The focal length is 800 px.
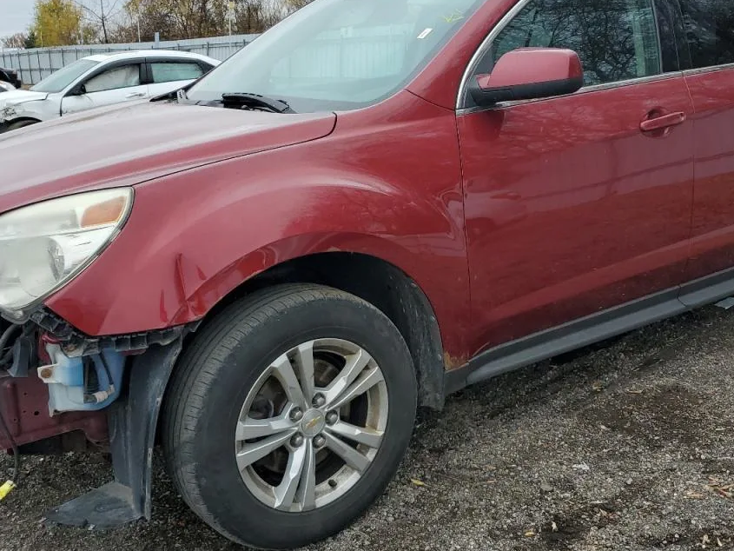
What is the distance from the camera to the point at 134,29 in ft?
118

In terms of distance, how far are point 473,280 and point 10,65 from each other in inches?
1213

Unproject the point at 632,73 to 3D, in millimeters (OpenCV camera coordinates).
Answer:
(1061, -806, 3148)

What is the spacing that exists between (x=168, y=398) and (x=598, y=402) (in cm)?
191

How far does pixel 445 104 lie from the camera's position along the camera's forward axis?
2.66 meters

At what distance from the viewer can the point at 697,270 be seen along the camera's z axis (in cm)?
348

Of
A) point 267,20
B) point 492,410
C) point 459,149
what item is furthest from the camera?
point 267,20

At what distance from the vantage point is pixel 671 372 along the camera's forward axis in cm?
367

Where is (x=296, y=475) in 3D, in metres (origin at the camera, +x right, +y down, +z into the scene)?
(-0.21, 0.60, 2.43)

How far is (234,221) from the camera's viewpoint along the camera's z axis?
7.32ft

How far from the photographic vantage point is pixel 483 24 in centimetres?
277

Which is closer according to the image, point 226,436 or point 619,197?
point 226,436

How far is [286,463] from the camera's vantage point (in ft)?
8.21

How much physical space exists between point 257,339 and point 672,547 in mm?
1390

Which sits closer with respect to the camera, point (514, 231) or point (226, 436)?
point (226, 436)

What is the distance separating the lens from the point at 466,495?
2.77 metres

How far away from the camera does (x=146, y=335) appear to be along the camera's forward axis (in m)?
2.16

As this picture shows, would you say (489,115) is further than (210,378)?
Yes

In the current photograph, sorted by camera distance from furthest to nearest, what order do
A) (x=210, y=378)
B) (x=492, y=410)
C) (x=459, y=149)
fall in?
(x=492, y=410) → (x=459, y=149) → (x=210, y=378)

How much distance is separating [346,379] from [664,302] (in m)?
1.67

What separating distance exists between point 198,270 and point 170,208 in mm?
184

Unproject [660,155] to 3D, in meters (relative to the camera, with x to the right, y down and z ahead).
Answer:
(1.17, -0.48, 3.15)

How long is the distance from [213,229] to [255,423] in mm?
579
